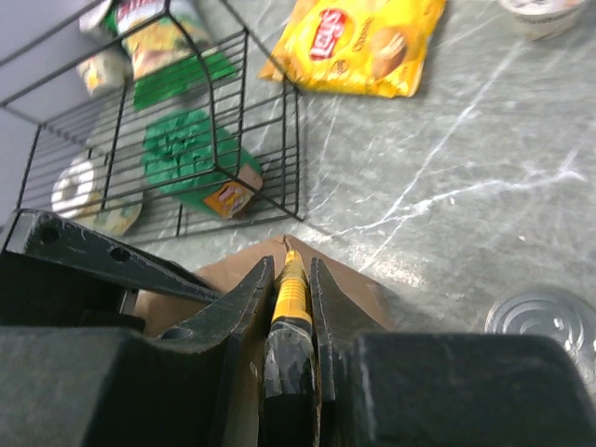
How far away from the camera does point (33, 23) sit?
689 mm

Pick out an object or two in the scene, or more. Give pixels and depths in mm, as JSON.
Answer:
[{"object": "half-hidden knife", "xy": [291, 279], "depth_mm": 122}]

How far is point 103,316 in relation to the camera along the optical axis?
211 millimetres

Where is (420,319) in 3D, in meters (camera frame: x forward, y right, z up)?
(0.378, 0.120, -0.102)

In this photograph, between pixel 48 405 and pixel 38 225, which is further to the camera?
pixel 38 225

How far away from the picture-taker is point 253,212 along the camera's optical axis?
1.688ft

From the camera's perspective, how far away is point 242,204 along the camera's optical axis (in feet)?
1.60

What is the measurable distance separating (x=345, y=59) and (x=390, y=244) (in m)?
0.26

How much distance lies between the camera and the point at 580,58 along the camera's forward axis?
0.38 m

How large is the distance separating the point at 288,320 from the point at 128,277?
136mm

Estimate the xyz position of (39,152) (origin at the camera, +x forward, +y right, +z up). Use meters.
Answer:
(0.757, -0.555, 0.145)

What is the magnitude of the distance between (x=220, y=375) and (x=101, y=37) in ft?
2.88

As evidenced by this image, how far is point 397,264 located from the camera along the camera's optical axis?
40.6cm

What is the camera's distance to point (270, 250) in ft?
0.73

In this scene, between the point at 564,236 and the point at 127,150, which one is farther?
the point at 127,150

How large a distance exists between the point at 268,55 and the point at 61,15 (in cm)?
54.9

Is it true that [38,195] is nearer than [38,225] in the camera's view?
No

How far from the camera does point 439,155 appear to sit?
1.373 ft
